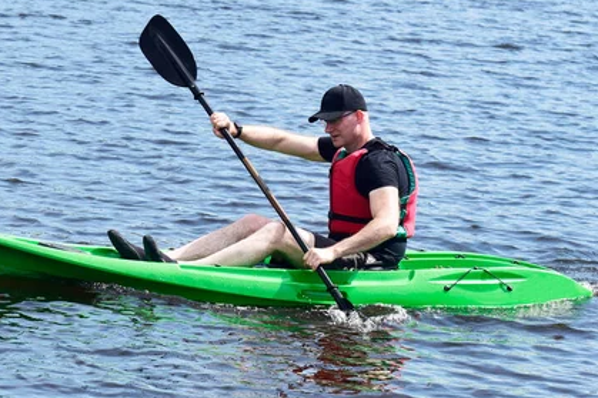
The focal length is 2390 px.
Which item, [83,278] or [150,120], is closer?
[83,278]

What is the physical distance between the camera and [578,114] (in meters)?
24.8

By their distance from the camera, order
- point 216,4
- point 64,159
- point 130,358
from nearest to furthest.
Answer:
point 130,358, point 64,159, point 216,4

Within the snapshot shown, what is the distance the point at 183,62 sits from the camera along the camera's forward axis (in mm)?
14574

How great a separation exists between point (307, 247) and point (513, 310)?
5.72 ft

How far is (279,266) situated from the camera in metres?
13.5

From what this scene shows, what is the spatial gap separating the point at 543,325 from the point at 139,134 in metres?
7.88

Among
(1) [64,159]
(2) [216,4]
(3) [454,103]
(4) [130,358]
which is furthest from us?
(2) [216,4]

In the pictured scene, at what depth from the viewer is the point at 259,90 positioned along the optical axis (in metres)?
24.6

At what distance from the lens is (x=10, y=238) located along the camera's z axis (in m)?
12.6

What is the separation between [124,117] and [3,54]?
380 cm

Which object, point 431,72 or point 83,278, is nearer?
point 83,278

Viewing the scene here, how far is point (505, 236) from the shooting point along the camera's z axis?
17.2 meters

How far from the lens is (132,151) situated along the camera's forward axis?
64.9 ft

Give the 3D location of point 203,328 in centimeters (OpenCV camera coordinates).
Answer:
(-50, 68, 1243)

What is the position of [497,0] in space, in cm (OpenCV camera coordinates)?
(310, -310, 3744)

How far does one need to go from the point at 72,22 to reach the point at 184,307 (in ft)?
54.9

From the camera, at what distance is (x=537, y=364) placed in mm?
12413

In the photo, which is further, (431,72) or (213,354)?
(431,72)

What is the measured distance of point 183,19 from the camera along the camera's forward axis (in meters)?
30.6

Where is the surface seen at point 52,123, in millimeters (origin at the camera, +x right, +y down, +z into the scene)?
(-2157, -661, 20856)

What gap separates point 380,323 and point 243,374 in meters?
1.90

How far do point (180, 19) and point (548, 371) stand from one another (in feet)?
61.9
